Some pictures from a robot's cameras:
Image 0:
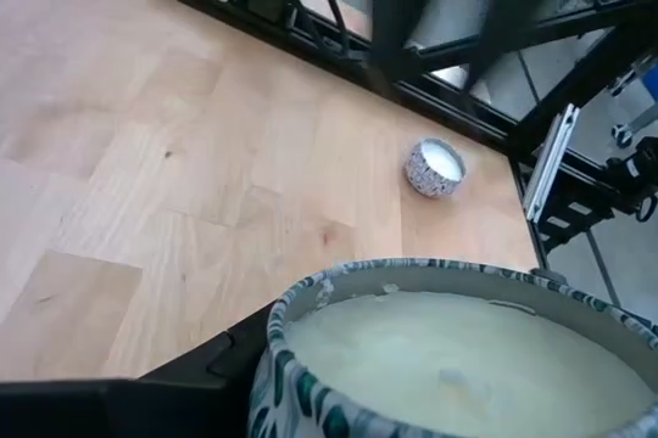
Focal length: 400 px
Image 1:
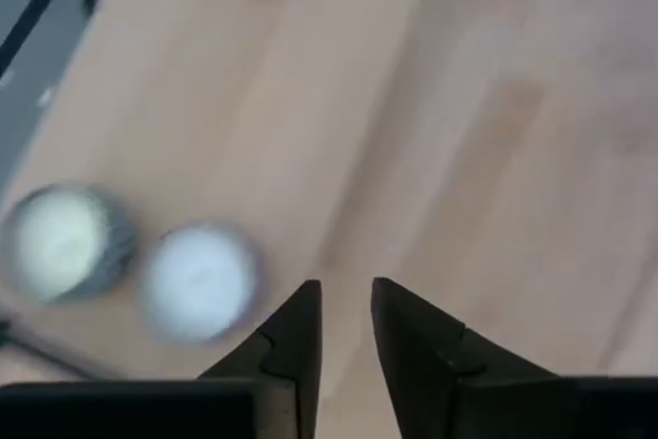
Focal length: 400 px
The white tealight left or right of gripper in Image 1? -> Left.
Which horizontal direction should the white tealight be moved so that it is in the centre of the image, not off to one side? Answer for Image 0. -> Left.
